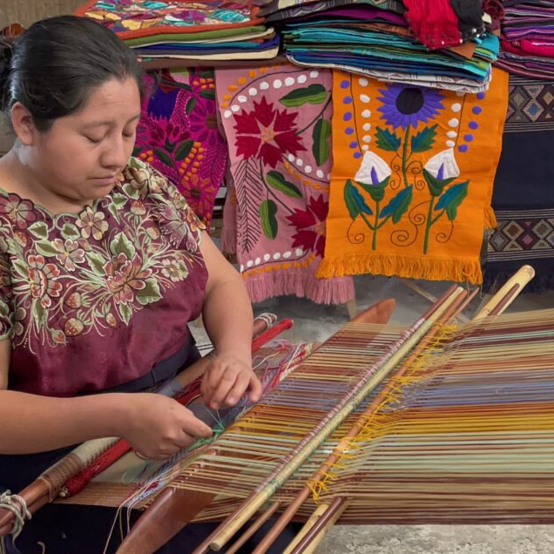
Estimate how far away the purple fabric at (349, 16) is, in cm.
234.6
